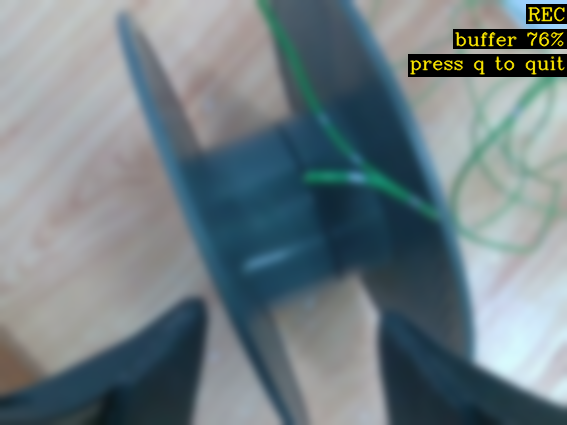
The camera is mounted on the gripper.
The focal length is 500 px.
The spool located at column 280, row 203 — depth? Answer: Somewhere near 19.2 cm.
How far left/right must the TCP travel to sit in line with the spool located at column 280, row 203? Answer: Probably 0.5 cm left.
